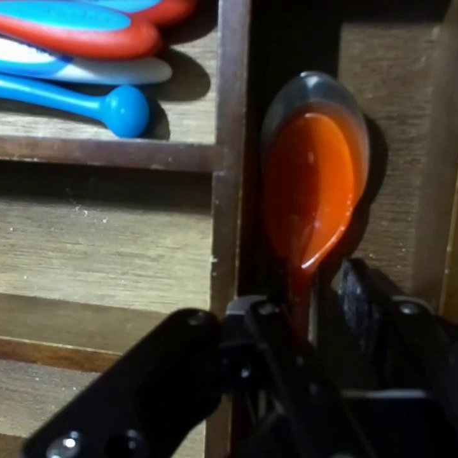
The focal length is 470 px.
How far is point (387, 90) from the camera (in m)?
0.170
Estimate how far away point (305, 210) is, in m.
0.169
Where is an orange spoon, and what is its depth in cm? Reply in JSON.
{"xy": [317, 150], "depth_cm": 16.4}
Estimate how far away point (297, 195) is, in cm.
16.9
